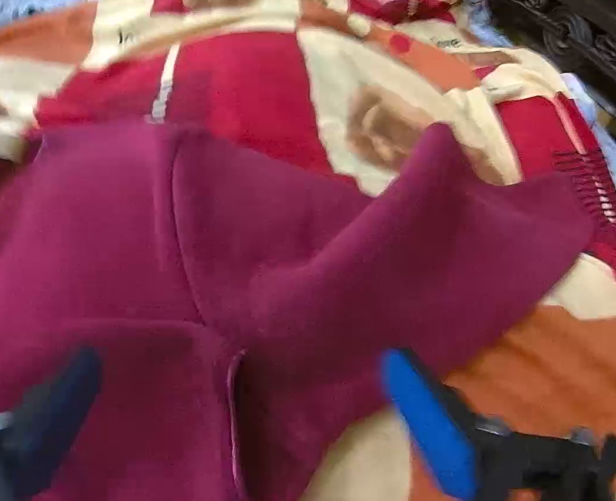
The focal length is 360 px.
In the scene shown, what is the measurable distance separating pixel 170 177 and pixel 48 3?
0.806 m

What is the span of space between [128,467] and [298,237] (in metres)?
0.122

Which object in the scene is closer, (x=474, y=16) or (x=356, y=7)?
(x=356, y=7)

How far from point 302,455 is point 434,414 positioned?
0.059m

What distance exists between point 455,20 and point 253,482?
76.7 centimetres

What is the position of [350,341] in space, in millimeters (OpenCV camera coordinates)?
(18, 36, 142)

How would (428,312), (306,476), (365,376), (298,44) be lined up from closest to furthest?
(306,476), (365,376), (428,312), (298,44)

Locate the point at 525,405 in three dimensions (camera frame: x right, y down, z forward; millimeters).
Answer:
(127, 85, 164)

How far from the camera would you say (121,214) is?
154 mm

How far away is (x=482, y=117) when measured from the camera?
1.094 ft

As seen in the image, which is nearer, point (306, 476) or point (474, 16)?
point (306, 476)

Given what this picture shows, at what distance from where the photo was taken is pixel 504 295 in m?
0.186

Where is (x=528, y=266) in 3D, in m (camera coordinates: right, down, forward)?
(0.145, 0.011, 0.205)

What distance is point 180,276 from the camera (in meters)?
0.140

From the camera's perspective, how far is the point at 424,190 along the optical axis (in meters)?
0.168

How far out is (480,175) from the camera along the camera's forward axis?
1.011ft

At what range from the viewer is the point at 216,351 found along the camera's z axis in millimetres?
130

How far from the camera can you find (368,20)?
1.415 ft

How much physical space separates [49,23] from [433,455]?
0.549m

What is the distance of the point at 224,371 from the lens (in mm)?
128

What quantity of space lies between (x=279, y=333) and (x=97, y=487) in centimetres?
10.0

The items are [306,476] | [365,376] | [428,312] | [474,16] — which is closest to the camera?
[306,476]

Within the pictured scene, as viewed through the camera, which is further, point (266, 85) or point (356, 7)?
point (356, 7)
